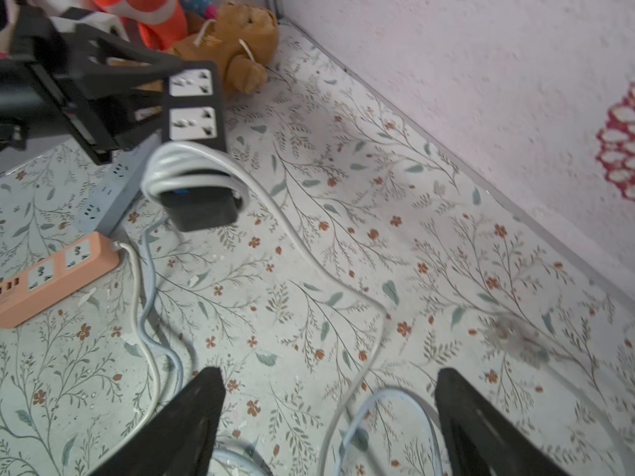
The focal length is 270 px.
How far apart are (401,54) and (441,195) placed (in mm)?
233

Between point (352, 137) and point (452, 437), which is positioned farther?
point (352, 137)

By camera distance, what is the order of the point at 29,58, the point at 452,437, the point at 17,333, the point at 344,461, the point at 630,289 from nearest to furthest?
1. the point at 452,437
2. the point at 29,58
3. the point at 344,461
4. the point at 630,289
5. the point at 17,333

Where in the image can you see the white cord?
[187,162]

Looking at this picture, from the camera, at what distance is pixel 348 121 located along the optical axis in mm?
477

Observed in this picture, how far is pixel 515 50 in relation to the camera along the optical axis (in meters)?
0.304

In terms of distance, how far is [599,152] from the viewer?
11.55 inches

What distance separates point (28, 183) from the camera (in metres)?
0.493

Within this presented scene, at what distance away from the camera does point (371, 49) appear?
0.482m

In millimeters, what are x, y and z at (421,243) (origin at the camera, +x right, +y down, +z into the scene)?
(150, 7, 377)

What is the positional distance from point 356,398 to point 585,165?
385mm

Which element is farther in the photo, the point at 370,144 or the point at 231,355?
the point at 370,144

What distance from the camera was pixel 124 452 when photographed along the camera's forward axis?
6.4 centimetres

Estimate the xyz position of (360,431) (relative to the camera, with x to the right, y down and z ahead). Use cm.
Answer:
(5.0, 20.3, 30.2)

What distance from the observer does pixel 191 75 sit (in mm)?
237

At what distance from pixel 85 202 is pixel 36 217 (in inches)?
4.70

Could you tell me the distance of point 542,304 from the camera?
0.330m

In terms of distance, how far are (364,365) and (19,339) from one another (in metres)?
0.469
